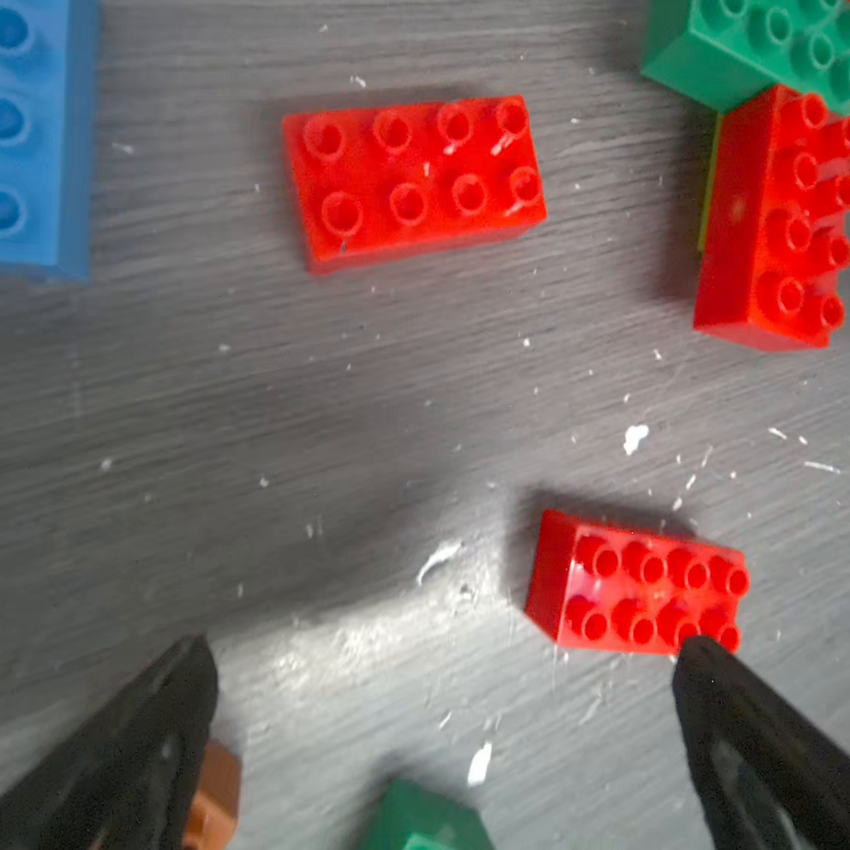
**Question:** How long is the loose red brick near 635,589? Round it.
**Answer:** approx. 0.06m

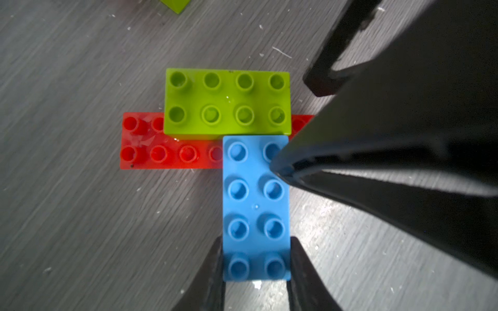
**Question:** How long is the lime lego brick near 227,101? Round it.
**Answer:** approx. 0.06m

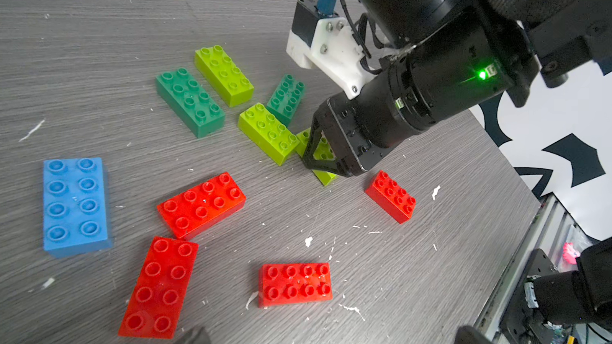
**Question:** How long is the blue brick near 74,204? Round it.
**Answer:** approx. 0.07m

